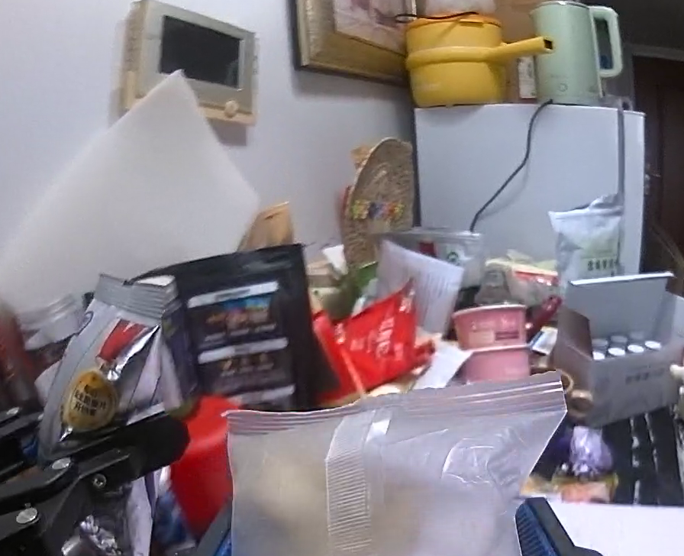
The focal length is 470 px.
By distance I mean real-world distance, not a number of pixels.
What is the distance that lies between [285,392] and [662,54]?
12.736ft

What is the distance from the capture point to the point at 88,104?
0.468 meters

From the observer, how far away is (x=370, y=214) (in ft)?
2.379

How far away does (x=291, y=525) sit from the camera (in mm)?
90

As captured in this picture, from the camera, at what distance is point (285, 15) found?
0.753m

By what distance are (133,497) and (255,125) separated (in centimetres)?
66.7

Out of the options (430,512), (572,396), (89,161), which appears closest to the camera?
(430,512)

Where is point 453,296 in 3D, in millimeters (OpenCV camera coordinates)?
(140, 22, 586)

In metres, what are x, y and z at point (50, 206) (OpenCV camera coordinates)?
(-0.310, -0.092, 0.432)

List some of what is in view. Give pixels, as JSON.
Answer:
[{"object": "clear bag", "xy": [388, 530]}]

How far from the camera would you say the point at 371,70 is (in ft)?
3.123

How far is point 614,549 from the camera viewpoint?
0.272m

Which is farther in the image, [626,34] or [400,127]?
[626,34]

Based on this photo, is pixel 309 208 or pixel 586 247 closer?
pixel 586 247

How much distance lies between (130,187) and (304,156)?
0.391 metres

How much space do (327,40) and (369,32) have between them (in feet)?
0.591

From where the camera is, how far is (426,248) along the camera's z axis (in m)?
0.664

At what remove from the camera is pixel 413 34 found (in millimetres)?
961
